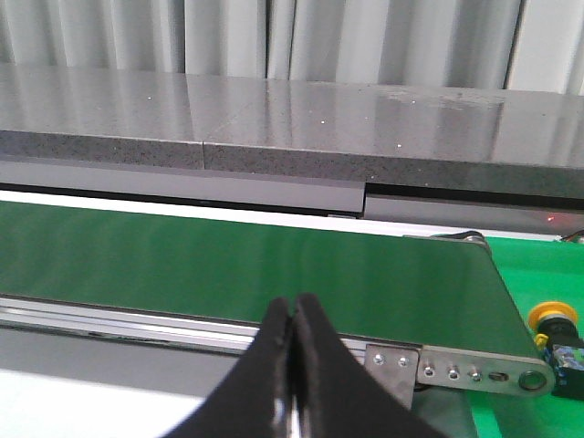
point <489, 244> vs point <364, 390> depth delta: 43 cm.
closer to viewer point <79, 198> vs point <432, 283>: Point <432, 283>.
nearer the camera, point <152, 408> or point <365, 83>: Point <152, 408>.
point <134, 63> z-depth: 122 cm.
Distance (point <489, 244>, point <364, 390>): 48 cm.
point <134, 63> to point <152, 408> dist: 109 cm.
